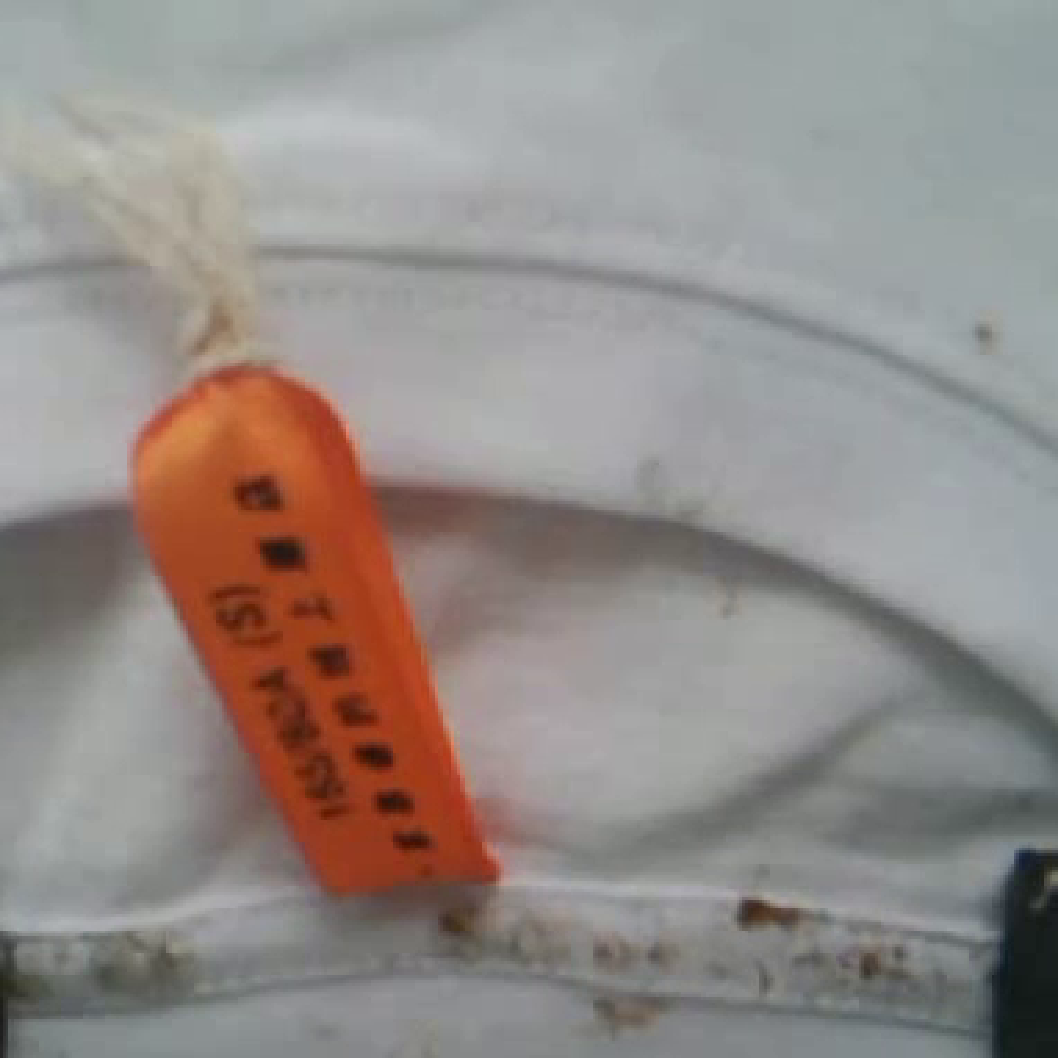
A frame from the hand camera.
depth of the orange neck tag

9.7 cm

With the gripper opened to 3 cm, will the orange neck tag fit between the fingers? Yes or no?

yes

